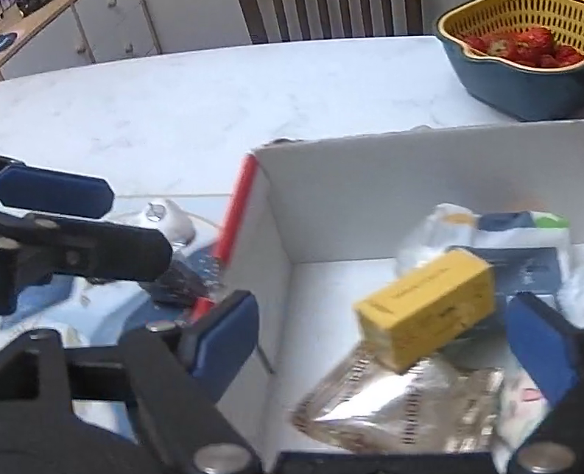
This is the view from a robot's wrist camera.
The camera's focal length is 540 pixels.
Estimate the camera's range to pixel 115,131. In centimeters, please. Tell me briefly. 65.5 centimeters from the camera.
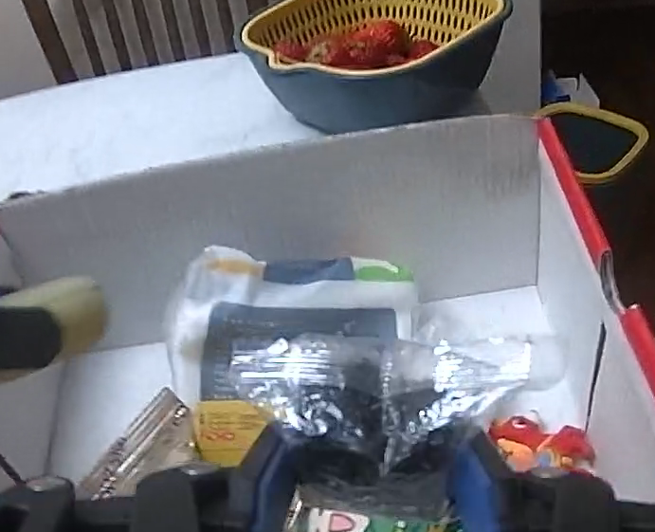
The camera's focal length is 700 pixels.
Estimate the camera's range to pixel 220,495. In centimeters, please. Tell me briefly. 10.1 centimeters from the camera.
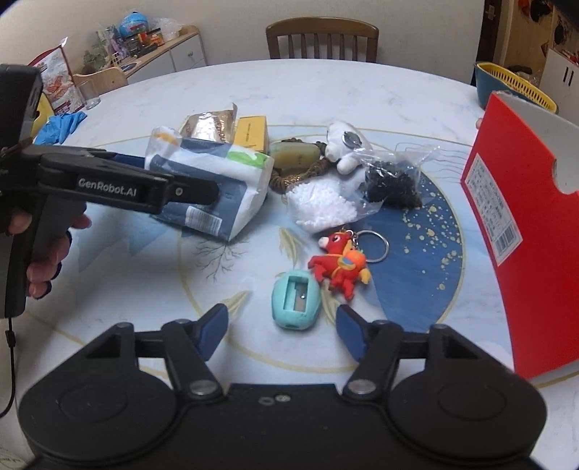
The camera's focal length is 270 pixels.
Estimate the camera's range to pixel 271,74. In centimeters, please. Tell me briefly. 43.1 centimeters from the camera.
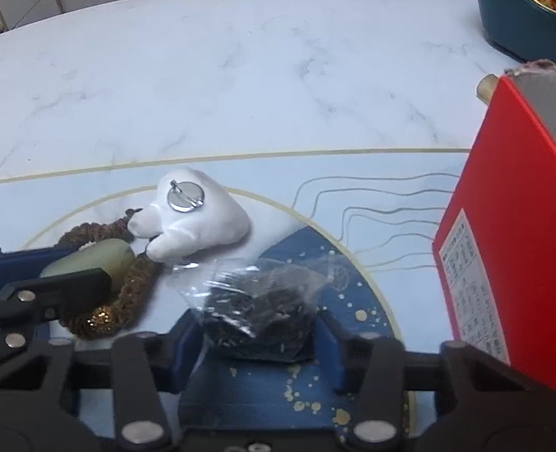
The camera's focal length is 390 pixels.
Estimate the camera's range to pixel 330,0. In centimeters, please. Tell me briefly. 37.5 centimeters from the camera.
